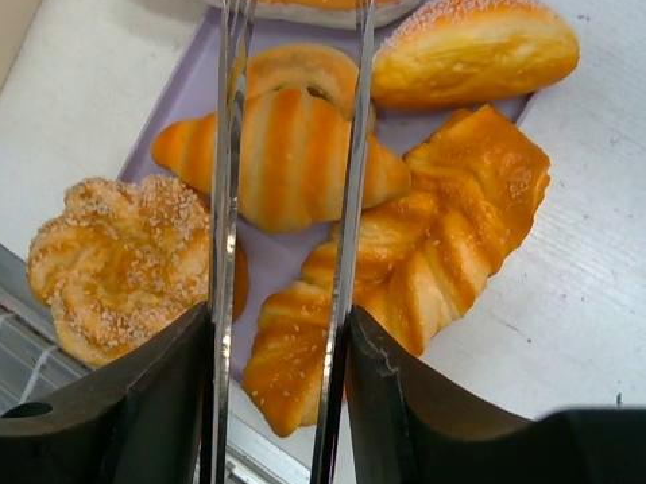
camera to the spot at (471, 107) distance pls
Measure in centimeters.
~32.2 cm
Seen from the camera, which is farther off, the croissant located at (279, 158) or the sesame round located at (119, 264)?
the sesame round
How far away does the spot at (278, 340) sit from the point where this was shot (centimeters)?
~32.4 cm
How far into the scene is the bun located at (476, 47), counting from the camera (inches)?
~11.2 in
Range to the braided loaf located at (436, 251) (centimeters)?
~29.7 cm
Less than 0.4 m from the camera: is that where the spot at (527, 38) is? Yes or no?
yes
